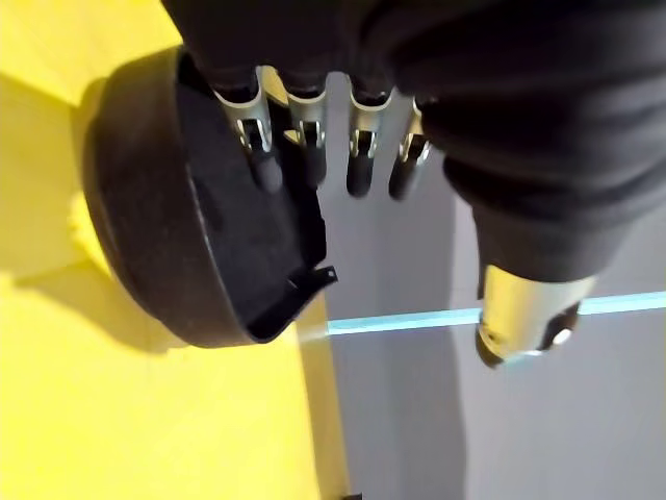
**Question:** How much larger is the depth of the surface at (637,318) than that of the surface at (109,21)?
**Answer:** Depth difference is 57.5 cm.

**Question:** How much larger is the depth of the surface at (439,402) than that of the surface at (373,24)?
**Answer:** Depth difference is 74.3 cm.

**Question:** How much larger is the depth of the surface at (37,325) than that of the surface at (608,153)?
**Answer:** Depth difference is 4.6 cm.

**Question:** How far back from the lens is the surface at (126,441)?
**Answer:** It's 14.4 cm away.

